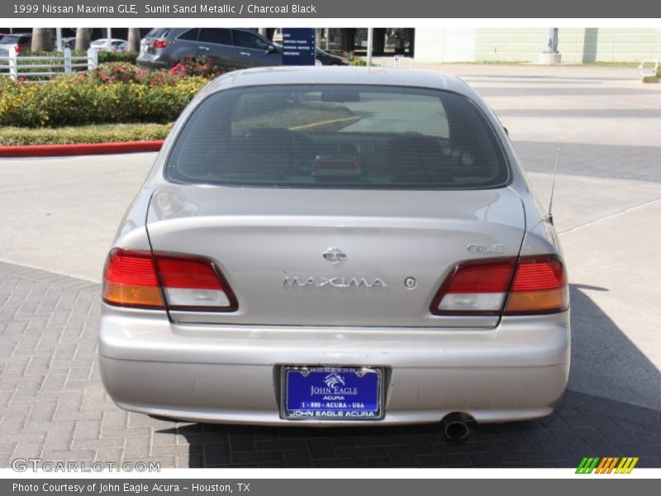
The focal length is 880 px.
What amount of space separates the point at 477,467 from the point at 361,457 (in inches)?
20.0

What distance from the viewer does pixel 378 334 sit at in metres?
3.28

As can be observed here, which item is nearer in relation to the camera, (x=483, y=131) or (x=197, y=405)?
(x=197, y=405)

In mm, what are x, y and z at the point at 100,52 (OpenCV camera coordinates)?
(-8296, -7045, 31812)

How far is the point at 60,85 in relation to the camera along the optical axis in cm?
1579

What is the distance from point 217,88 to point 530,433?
90.2 inches

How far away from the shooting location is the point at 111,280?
3.43 m

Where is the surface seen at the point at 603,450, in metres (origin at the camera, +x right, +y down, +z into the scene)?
(1.23, 0.92, 3.99)

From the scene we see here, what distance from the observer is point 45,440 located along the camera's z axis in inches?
159

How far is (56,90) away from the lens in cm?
1549

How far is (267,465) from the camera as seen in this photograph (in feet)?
12.6

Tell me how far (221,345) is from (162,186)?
87cm

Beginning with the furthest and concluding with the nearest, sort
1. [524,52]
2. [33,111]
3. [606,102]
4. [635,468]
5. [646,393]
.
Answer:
[524,52] > [606,102] > [33,111] > [646,393] > [635,468]

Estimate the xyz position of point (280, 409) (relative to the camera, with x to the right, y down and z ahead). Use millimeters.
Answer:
(-186, 601, 3283)

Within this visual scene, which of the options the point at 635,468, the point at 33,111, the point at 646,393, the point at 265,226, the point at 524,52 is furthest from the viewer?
the point at 524,52

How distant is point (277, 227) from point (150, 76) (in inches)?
601

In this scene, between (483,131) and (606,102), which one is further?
(606,102)

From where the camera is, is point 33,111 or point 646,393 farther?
point 33,111

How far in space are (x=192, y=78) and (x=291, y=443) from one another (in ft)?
49.1

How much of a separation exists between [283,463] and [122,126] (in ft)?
40.3

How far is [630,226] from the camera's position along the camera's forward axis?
28.2 feet

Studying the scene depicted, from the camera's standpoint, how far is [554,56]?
176 ft

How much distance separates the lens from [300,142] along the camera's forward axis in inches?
160
